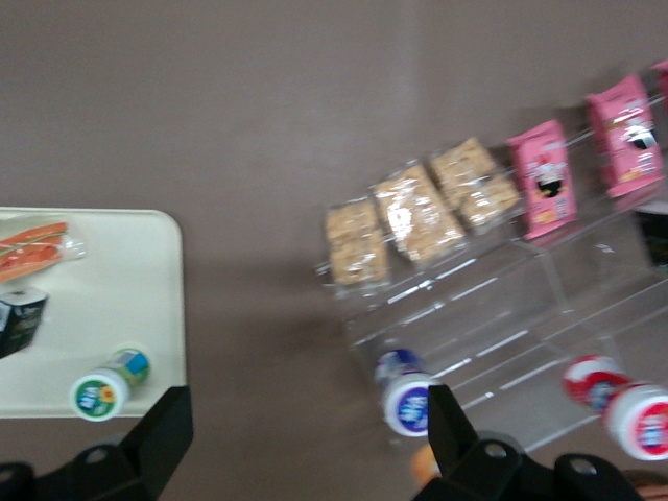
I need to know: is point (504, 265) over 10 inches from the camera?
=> Yep.
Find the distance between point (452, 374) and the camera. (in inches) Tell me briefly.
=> Looks like 21.1 inches.
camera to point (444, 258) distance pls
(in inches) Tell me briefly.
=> Around 20.2 inches.
